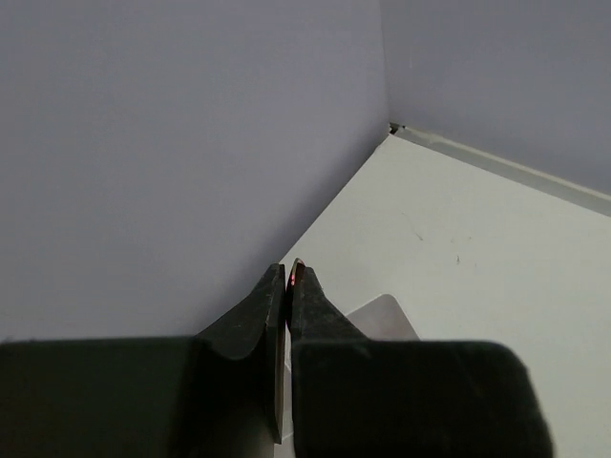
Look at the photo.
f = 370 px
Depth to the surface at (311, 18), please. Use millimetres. 379 millimeters
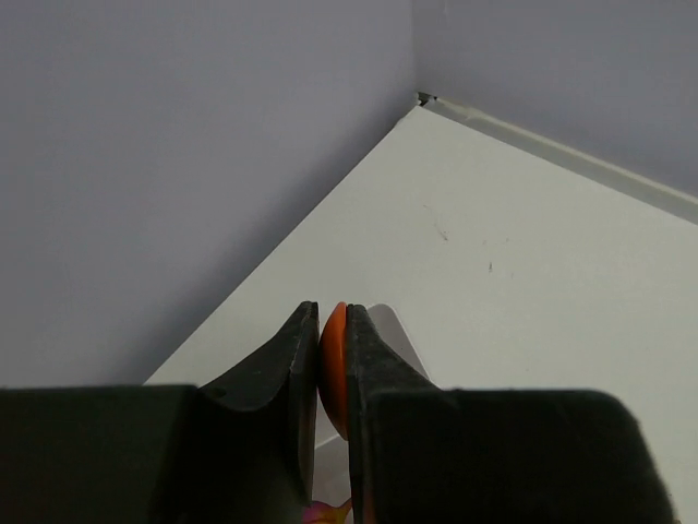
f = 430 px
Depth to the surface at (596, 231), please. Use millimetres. 379 millimeters
